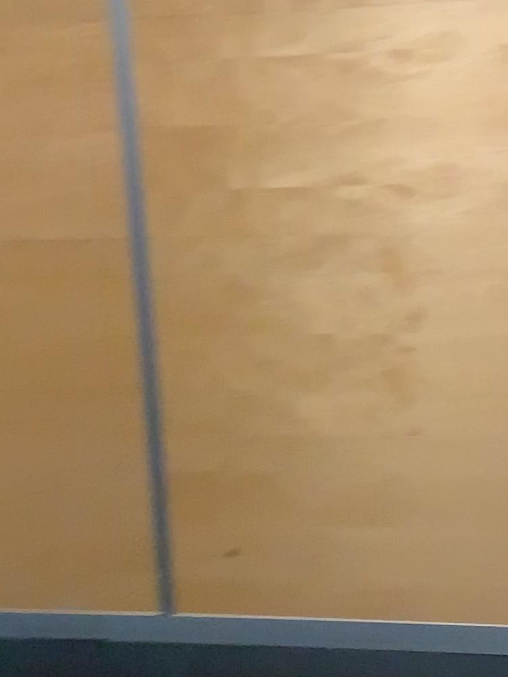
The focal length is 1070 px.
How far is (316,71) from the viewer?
239cm

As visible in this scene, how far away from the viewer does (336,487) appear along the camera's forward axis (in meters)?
2.65

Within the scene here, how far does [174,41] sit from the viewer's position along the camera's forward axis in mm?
2418

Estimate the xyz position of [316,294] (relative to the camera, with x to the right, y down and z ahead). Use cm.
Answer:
(15, -10, 253)

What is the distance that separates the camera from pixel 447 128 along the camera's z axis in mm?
2386

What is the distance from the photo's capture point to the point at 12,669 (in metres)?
2.71

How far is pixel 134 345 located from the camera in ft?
8.59

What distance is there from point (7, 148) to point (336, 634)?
146 cm

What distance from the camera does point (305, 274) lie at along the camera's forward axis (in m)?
2.52

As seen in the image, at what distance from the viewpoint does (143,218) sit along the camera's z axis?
8.31ft

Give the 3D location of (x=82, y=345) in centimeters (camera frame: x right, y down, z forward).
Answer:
(-42, 2, 264)

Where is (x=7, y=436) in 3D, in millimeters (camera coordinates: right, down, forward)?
(-627, 250, 2737)

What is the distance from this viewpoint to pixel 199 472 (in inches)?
106
